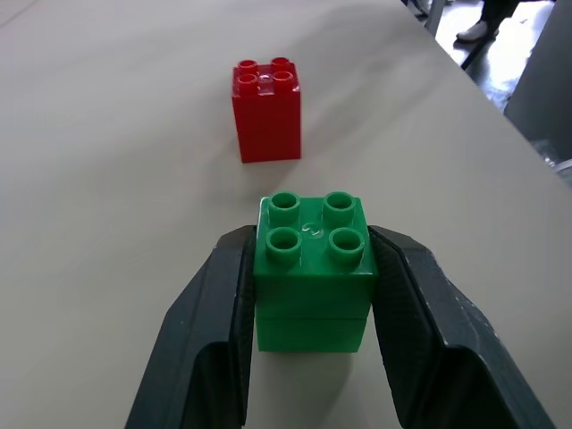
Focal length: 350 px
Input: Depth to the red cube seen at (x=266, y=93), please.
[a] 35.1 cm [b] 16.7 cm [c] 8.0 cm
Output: [b] 16.7 cm
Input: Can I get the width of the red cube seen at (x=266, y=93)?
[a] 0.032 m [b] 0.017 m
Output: [a] 0.032 m
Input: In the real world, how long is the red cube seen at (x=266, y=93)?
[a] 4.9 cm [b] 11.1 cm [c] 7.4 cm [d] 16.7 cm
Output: [a] 4.9 cm
